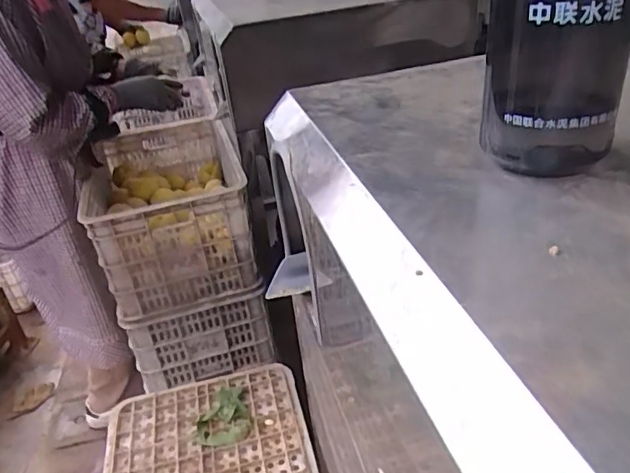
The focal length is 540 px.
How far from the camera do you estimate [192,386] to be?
3.411ft

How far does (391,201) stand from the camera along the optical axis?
0.414m

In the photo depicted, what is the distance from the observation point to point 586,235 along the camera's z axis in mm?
350

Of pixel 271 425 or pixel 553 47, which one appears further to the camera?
pixel 271 425

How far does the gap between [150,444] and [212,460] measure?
12.6 cm

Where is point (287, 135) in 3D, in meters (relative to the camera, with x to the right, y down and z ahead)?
(-0.033, -0.118, 0.634)

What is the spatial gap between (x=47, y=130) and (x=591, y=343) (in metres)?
1.051

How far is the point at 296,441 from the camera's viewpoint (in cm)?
92.7

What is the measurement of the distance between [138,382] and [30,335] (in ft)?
4.004

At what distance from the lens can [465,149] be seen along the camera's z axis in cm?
49.0

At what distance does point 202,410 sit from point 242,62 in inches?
26.88

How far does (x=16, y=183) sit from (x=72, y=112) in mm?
215

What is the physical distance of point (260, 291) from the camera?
1.302 m

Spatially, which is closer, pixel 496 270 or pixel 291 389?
pixel 496 270

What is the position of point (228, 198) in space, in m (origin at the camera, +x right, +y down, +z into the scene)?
(-0.183, -0.081, 1.153)

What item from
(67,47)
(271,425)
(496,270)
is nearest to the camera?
(496,270)

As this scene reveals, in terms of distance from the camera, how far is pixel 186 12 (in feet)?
6.726

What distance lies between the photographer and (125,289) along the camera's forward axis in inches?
47.27

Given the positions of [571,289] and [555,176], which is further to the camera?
[555,176]

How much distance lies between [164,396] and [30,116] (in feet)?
1.944

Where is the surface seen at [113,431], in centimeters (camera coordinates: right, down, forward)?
(-36.8, 35.8, 99.3)

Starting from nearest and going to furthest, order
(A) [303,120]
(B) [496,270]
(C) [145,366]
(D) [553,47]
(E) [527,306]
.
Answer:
1. (E) [527,306]
2. (B) [496,270]
3. (D) [553,47]
4. (A) [303,120]
5. (C) [145,366]

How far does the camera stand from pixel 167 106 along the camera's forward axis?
123.0 centimetres
